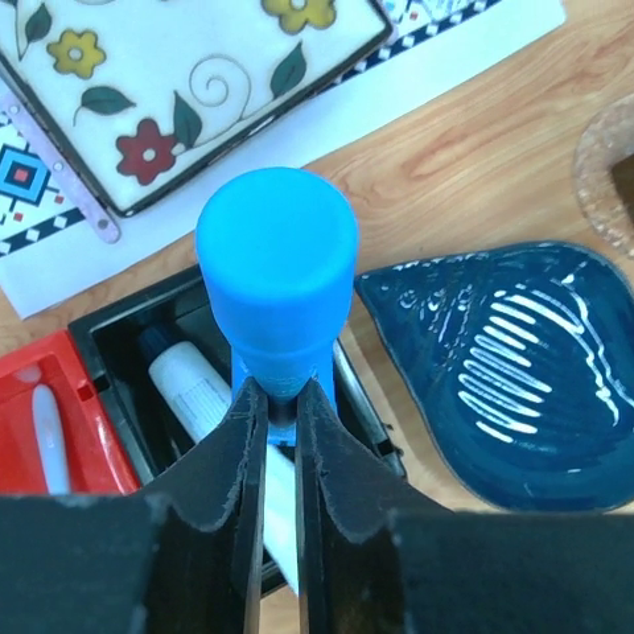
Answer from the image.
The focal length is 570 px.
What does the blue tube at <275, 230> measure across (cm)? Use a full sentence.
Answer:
To fit around the blue tube at <275, 230>, the fingers should spread 2.6 cm.
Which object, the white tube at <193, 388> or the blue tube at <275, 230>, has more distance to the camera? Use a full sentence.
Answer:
Between the white tube at <193, 388> and the blue tube at <275, 230>, the greater distance from the camera belongs to the white tube.
